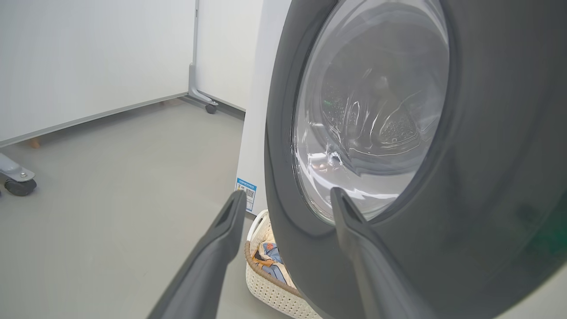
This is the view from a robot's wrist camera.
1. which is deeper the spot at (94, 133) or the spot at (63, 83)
Farther: the spot at (94, 133)
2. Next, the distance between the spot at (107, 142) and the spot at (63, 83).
About 24.0 centimeters apart.
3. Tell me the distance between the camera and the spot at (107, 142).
Approximately 83.7 centimeters.
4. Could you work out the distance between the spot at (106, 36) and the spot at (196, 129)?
It's about 48.4 centimeters.
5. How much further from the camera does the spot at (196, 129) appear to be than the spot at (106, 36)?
Estimated 31.7 centimeters.
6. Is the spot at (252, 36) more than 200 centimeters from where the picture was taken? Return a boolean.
false
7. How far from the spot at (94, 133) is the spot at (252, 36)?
My estimate is 75.8 centimeters.
